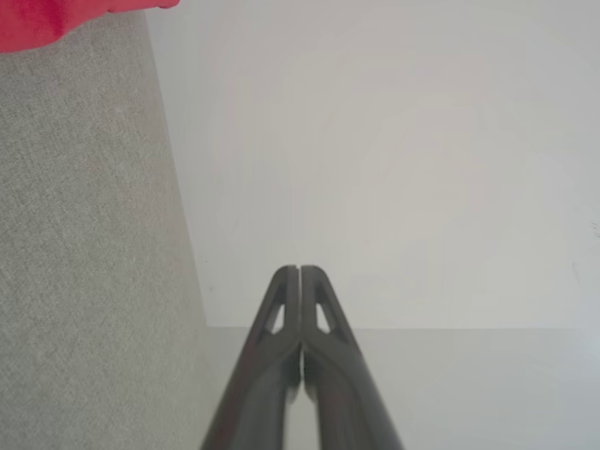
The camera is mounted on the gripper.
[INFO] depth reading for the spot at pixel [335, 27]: 54.1 centimetres
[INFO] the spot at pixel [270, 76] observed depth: 58.3 centimetres
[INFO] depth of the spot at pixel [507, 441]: 103.3 centimetres
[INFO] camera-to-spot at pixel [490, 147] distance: 61.0 centimetres
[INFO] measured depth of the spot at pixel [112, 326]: 28.4 centimetres
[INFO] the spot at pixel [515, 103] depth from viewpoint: 57.2 centimetres
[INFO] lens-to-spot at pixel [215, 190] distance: 68.8 centimetres
